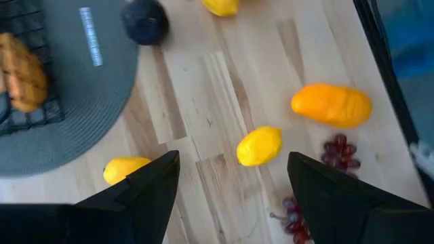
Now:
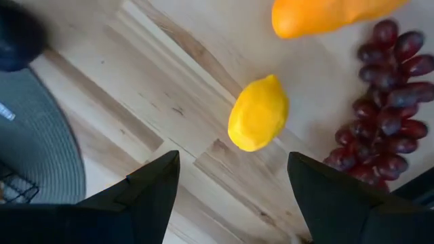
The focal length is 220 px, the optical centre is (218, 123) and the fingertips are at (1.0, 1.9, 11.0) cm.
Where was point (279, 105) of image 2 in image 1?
[278, 142]
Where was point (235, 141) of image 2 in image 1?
[241, 153]
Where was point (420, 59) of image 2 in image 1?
[353, 160]
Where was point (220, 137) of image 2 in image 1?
[225, 153]
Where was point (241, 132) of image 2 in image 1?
[249, 147]
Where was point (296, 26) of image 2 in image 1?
[304, 108]
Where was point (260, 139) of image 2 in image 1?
[258, 157]
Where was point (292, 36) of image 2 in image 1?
[299, 113]
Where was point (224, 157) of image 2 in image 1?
[219, 169]
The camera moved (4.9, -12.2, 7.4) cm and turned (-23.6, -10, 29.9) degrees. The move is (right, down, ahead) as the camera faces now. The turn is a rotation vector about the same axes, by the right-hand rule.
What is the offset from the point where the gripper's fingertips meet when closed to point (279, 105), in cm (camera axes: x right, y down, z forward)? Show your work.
In image 1: (278, 142)
Lens distortion: small
With the camera's turn undone = (278, 142) rotated by (23.6, 10, -29.9) degrees = (304, 1)
Shift in y = 1 - 105 = -104 px
Pixels from centre = 1 - 123 = -122 px
Depth = (focal length * move down - pixels from centre * move ahead) / shift = (220 * (-12.2) - (-122) * 7.4) / (-104) = (-2684 - (-902.8)) / (-104) = -1781.2 / (-104) = 17.1 cm
Right of the camera = (x - centre x) * depth / focal length = (279 - 218) * 17.1 / 220 = 4.7 cm
Down from the camera = (y - centre y) * depth / focal length = (105 - 123) * 17.1 / 220 = -1.4 cm
Offset = (right, down, depth) - fingertips = (4.7, -1.4, 17.1) - (1.0, 1.9, 11.0) = (3.7, -3.3, 6.1) cm
Is that point where the fingertips would close? no
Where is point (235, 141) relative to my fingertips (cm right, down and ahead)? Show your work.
In image 1: (241, 153)
Lens distortion: small
With the camera's turn undone = (241, 153) rotated by (23.6, 10, -29.9) degrees = (270, 36)
Shift in y = 36 - 141 = -105 px
Pixels from centre = 36 - 123 = -87 px
Depth = (focal length * move down - pixels from centre * move ahead) / shift = (220 * (-12.2) - (-87) * 7.4) / (-105) = (-2684 - (-643.8)) / (-105) = -2040.2 / (-105) = 19.4 cm
Right of the camera = (x - centre x) * depth / focal length = (235 - 218) * 19.4 / 220 = 1.5 cm
Down from the camera = (y - centre y) * depth / focal length = (141 - 123) * 19.4 / 220 = 1.6 cm
Offset = (right, down, depth) - fingertips = (1.5, 1.6, 19.4) - (1.0, 1.9, 11.0) = (0.5, -0.3, 8.4) cm
Is that point where the fingertips would close? no
